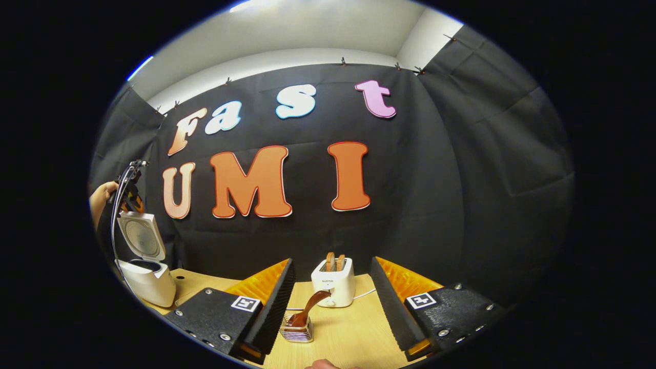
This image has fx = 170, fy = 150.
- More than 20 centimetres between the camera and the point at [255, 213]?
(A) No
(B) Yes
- B
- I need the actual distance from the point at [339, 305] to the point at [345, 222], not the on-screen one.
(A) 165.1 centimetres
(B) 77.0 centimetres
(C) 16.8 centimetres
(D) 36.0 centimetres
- D
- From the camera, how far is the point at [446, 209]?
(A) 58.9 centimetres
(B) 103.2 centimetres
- A
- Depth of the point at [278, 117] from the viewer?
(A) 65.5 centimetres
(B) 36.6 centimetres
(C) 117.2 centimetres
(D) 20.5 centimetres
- A
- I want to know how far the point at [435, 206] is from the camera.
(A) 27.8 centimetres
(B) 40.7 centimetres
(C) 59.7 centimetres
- C
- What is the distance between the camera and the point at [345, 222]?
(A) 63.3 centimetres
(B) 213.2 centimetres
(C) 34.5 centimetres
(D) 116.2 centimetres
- A
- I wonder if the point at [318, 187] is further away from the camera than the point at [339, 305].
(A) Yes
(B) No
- A
